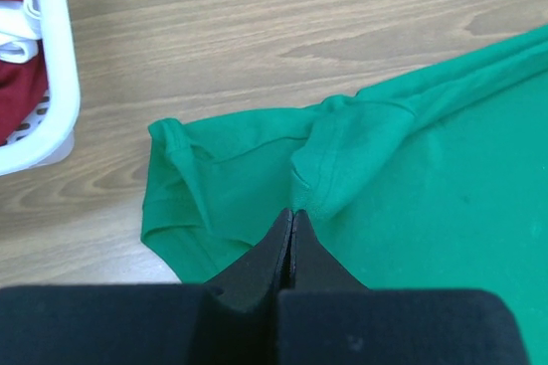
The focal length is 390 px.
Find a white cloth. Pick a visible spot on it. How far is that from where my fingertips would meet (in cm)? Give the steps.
Where the fingertips would meet: at (293, 218), depth ≈ 14.9 cm
White cloth: at (14, 20), depth ≈ 25.3 cm
Ahead = object depth - fingertip depth = 25.3 - 14.9 = 10.4 cm
Right of the fingertips ≈ -18.8 cm
Down from the fingertips ≈ -11.6 cm
Total distance = √(ahead² + right² + down²) = √(10.4² + (-18.8)² + (-11.6)²) = 24.4 cm
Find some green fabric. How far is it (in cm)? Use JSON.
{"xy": [469, 171], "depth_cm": 34.2}
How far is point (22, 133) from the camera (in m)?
0.28
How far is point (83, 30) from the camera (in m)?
0.32
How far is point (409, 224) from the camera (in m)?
0.32
